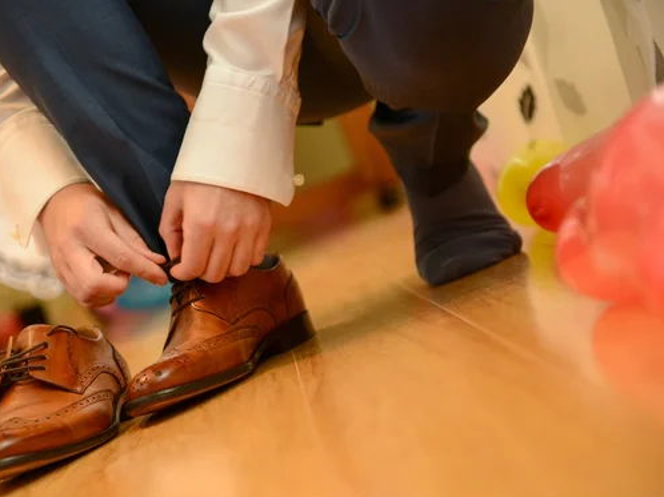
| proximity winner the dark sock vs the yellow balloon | The dark sock |
